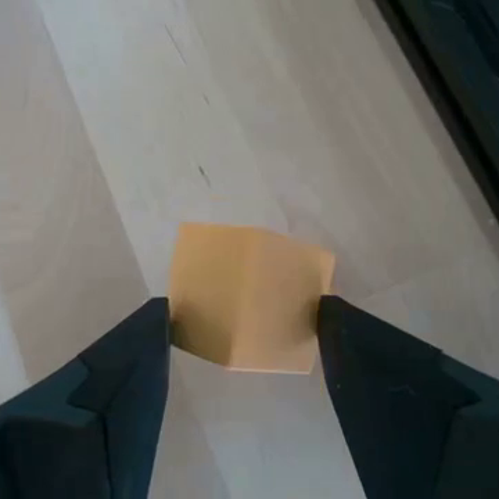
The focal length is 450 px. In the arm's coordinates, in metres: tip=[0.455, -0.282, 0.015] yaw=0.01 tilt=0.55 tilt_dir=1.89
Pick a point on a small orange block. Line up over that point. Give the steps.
Small orange block: pixel (248, 300)
Where the gripper would land: (249, 325)
Gap right in the picture ≈ 0.001 m
Gap up in the picture ≈ 0.005 m
Picture right, in the arm's axes = (cos(yaw), sin(yaw)) = (cos(0.01), sin(0.01)) = (1.000, 0.010)
Picture up, in the arm's axes = (-sin(yaw), cos(yaw)) = (-0.010, 1.000)
Move = gap right × picture right + gap up × picture up = 0.001 × (1.000, 0.010) + 0.005 × (-0.010, 1.000) = (0.001, 0.005) m
Goal = tip + move = (0.455, -0.282) + (0.001, 0.005) = (0.456, -0.277) m
Length of the move = √(0.001² + 0.005²) = 0.005 m
Lined up to begin with (within 0.02 m)? 0.005 < 0.02, so yes
